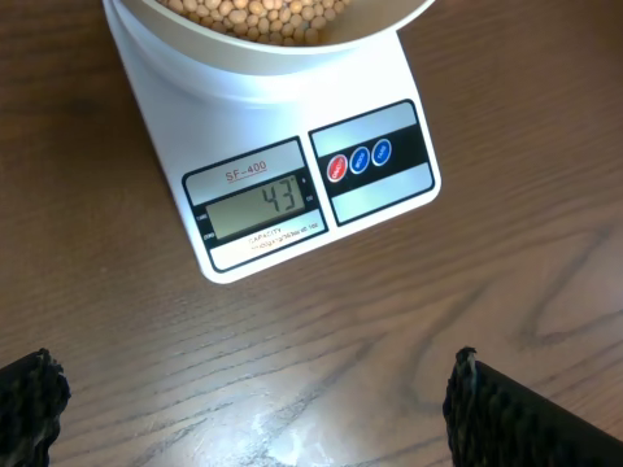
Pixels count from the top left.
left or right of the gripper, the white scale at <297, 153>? right
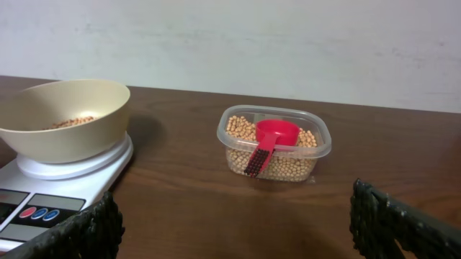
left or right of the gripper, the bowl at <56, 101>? left
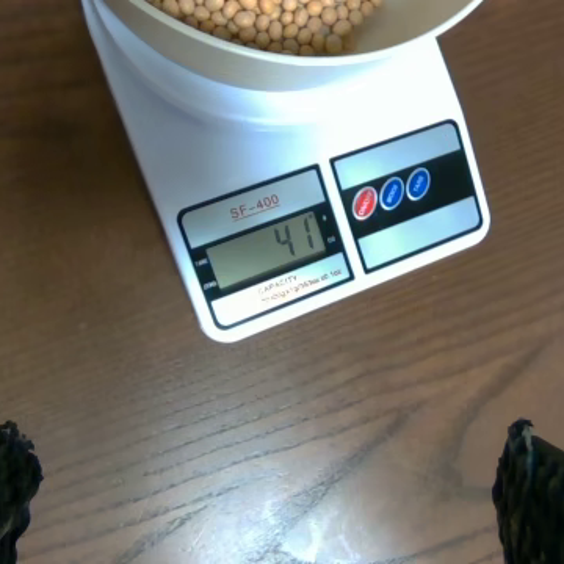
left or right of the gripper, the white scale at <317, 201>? right
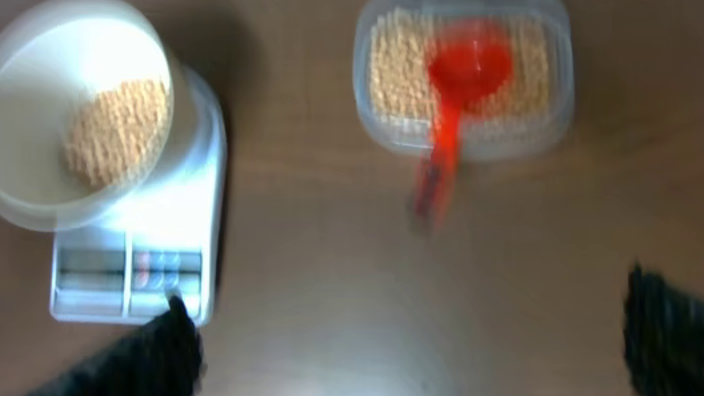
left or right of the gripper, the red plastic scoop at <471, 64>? right
